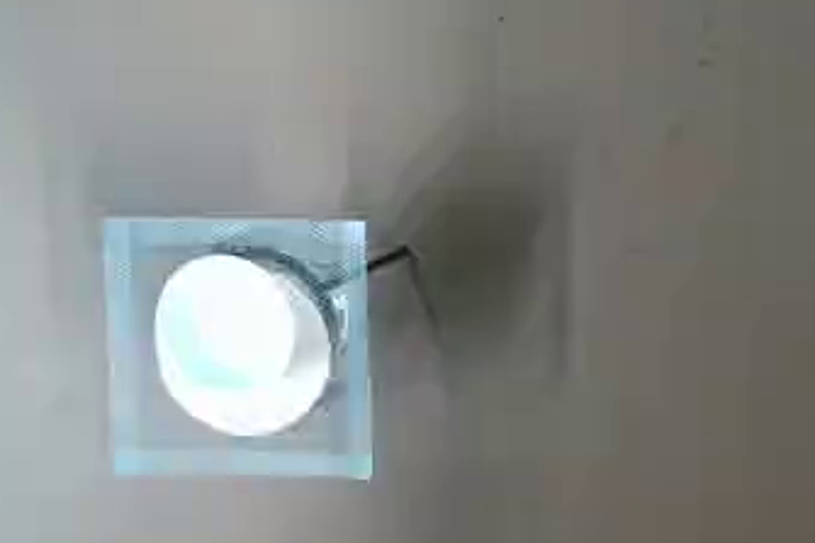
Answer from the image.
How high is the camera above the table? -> 56.8 centimetres.
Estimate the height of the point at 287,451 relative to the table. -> 12.6 centimetres.
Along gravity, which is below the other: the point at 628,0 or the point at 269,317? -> The point at 628,0.
